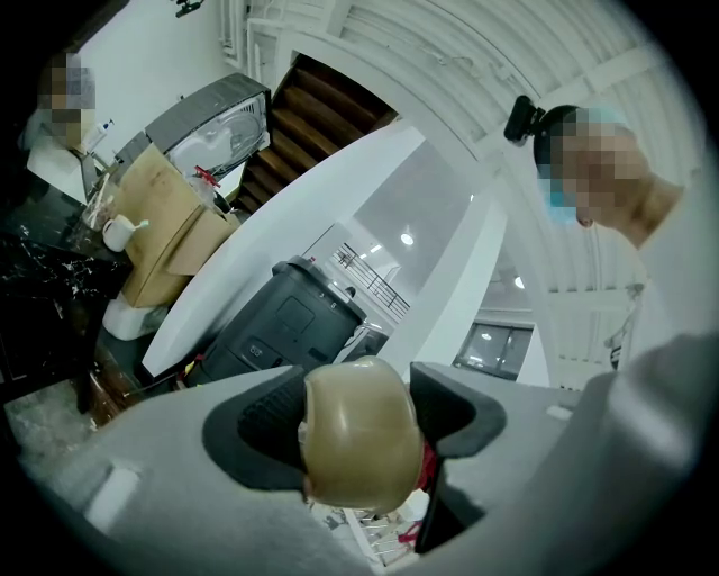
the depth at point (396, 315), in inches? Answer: ~227.0 in.
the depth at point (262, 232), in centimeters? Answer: ~64.4 cm.
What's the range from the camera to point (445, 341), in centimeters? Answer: ~64.8 cm.
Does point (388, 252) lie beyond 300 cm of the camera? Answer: Yes.
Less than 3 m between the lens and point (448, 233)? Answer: No.
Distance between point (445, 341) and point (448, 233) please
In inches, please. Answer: ~201.8 in.
